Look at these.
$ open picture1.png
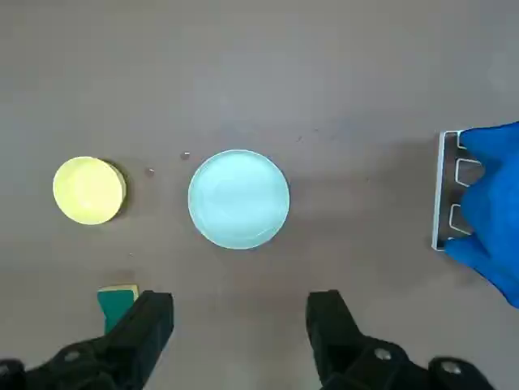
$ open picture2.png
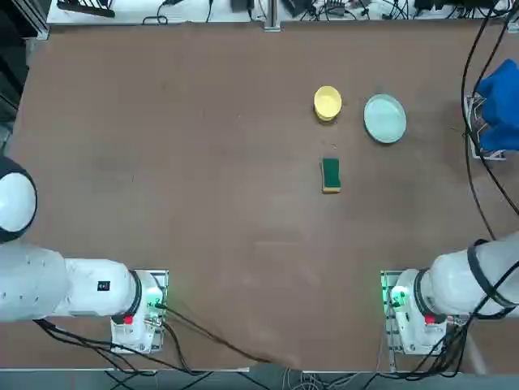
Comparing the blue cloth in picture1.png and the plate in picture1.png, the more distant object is the plate.
